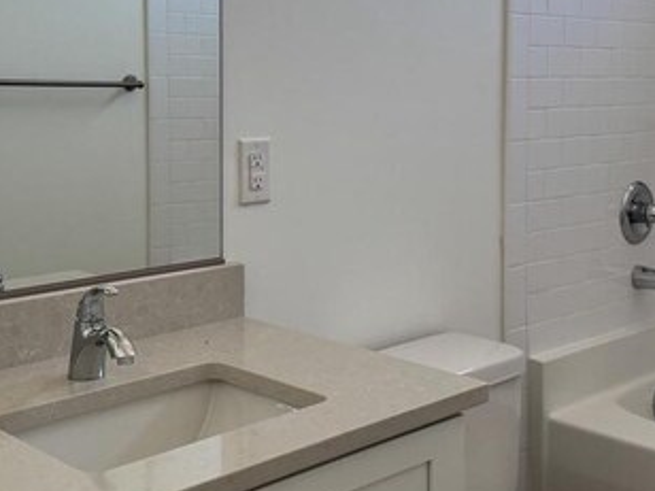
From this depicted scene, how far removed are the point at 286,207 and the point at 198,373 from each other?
18.7 inches

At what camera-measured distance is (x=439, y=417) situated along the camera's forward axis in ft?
4.46

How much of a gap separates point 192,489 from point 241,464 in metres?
0.08

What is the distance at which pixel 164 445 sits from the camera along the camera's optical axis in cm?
146

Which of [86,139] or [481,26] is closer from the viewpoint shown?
[86,139]

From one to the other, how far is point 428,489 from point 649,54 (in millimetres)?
1781

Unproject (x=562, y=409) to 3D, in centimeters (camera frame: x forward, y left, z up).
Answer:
(240, -54, -38)

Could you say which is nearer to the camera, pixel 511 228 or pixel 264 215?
pixel 264 215

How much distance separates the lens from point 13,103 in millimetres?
1534

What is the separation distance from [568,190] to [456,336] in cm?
56

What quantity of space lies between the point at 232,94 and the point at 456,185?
2.11ft

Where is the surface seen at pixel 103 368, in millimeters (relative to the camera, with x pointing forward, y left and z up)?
(1441, 321, -176)

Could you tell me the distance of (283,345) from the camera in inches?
63.2

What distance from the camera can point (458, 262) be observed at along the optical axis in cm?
223

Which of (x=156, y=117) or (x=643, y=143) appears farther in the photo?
(x=643, y=143)

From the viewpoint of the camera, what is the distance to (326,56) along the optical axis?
6.29 ft

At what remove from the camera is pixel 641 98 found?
274 centimetres

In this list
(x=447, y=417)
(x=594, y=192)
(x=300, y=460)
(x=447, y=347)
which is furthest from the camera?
(x=594, y=192)

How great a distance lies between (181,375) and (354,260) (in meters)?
0.62

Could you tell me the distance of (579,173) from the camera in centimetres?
252

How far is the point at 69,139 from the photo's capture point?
162cm

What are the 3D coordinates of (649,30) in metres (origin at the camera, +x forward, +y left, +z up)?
(2.75, -0.85, 0.57)

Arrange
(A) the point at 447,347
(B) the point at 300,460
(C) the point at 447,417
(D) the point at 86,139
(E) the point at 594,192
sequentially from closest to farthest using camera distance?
(B) the point at 300,460
(C) the point at 447,417
(D) the point at 86,139
(A) the point at 447,347
(E) the point at 594,192
